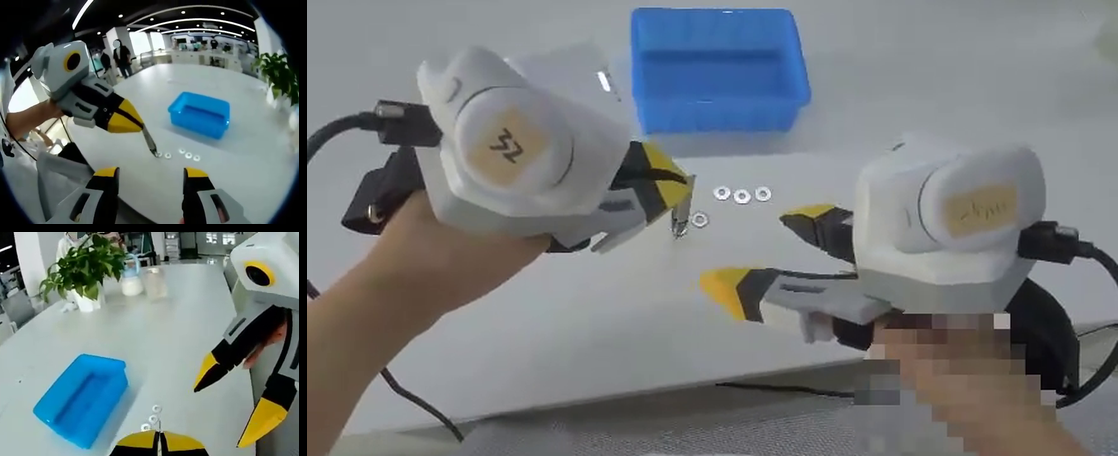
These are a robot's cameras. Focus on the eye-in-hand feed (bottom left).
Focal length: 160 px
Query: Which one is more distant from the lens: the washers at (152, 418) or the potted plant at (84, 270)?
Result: the potted plant
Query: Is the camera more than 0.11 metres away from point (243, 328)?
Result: yes
